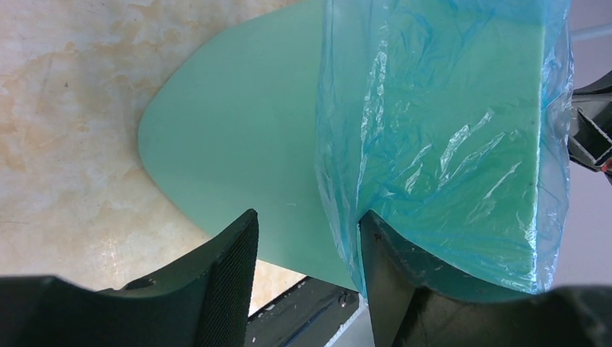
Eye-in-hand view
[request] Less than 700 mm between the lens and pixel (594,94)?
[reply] yes
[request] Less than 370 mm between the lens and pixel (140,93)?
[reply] yes
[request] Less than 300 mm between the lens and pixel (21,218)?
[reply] yes
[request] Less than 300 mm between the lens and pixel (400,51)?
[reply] yes
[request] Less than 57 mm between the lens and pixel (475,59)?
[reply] no
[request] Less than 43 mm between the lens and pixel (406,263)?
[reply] no
